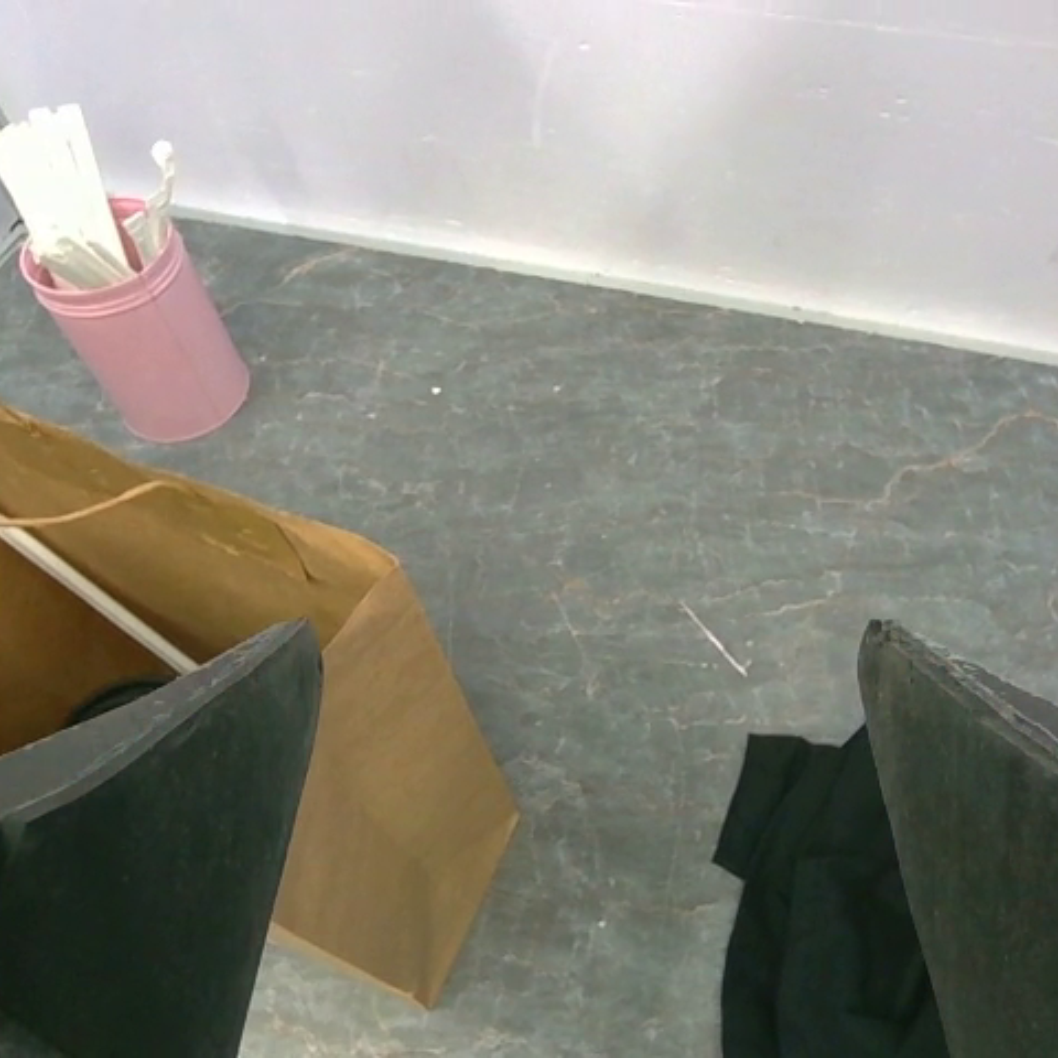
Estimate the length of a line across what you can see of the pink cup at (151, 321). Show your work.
Real size ~ 10.0 cm
Opposite edges: (81, 357), (208, 294)
Size in the image = sqrt((208 - 81)**2 + (357 - 294)**2) = 142 px
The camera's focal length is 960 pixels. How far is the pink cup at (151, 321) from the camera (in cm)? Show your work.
Depth = focal length * real size / size in the image = 960 * 10.0 / 142 = 67.6 cm
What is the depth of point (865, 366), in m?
0.77
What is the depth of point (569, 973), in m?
0.53
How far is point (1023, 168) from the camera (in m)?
0.68
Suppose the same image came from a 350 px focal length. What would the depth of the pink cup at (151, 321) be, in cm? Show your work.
Depth = focal length * real size / size in the image = 350 * 10.0 / 142 = 24.6 cm
